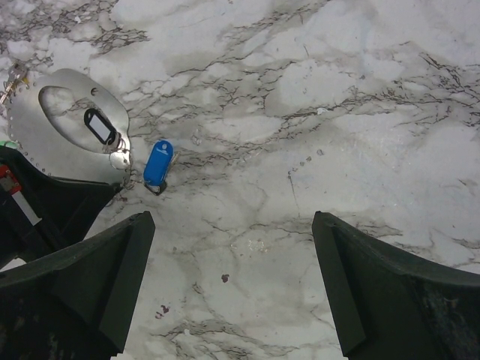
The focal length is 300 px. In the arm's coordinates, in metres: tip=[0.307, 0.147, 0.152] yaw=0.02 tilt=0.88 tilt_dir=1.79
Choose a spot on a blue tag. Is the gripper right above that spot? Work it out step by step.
Blue tag: pixel (162, 151)
Where the gripper would land: (269, 200)
Error right in the image: about -0.108 m
Error up in the image: about 0.049 m
Image right, in the arm's axes = (cos(yaw), sin(yaw)) = (cos(0.02), sin(0.02)) = (1.000, 0.020)
Image up, in the arm's axes = (-sin(yaw), cos(yaw)) = (-0.020, 1.000)
Move = error right * image right + error up * image up = -0.108 * (1.000, 0.020) + 0.049 * (-0.020, 1.000) = (-0.109, 0.047) m
Target = tip + move = (0.307, 0.147) + (-0.109, 0.047) = (0.198, 0.194) m
Distance to move = sqrt((-0.109)^2 + 0.047^2) = 0.119 m
Lined up (within 0.02 m)? 0.119 >= 0.02, so no
